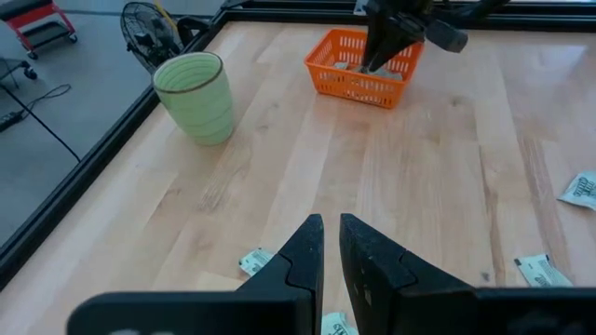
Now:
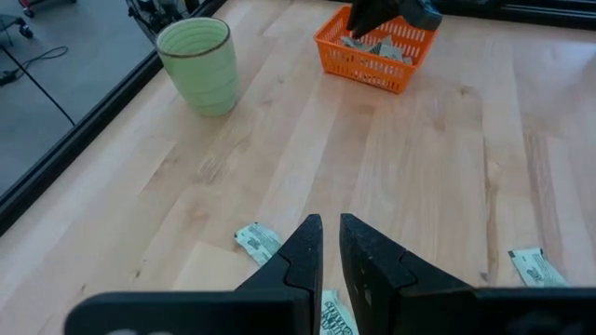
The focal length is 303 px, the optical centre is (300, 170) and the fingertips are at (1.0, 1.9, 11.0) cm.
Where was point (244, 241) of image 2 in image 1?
[249, 268]
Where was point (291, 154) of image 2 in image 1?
[290, 177]
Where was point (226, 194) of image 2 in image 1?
[229, 222]
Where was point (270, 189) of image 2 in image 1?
[272, 213]
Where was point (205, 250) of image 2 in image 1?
[211, 279]
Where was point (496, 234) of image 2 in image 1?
[500, 241]
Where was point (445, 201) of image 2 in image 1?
[446, 211]
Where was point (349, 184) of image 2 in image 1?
[350, 202]
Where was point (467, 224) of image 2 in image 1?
[469, 233]
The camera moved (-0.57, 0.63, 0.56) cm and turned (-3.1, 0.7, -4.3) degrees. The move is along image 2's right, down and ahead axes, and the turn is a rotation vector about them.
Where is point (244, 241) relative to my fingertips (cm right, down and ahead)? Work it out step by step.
In image 1: (249, 268)
Lens distortion: small
Without the rotation = (249, 268) rotated by (3.1, -0.7, 4.3) degrees = (239, 246)
Parallax in x = 239 - 244 = -5 px, too small to triangulate
Depth ~ 30.1 cm
Right of the camera = (x - centre x) * depth / focal length = (244 - 300) * 30.1 / 303 = -5.6 cm
Down from the camera = (y - centre y) * depth / focal length = (241 - 170) * 30.1 / 303 = 7.1 cm
From the fingertips = (right, down, depth) - fingertips = (-5.6, 7.1, 30.1) - (1.0, 1.9, 11.0) = (-6.6, 5.2, 19.1) cm
Between the fingers? no
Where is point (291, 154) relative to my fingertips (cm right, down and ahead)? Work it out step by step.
In image 1: (290, 177)
Lens distortion: small
Without the rotation = (290, 177) rotated by (3.1, -0.7, 4.3) degrees = (286, 160)
Parallax in y = 160 - 154 = 6 px, too small to triangulate
Depth ~ 36.9 cm
Right of the camera = (x - centre x) * depth / focal length = (291 - 300) * 36.9 / 303 = -1.1 cm
Down from the camera = (y - centre y) * depth / focal length = (154 - 170) * 36.9 / 303 = -1.9 cm
From the fingertips = (right, down, depth) - fingertips = (-1.1, -1.9, 36.9) - (1.0, 1.9, 11.0) = (-2.1, -3.8, 25.9) cm
Between the fingers? no
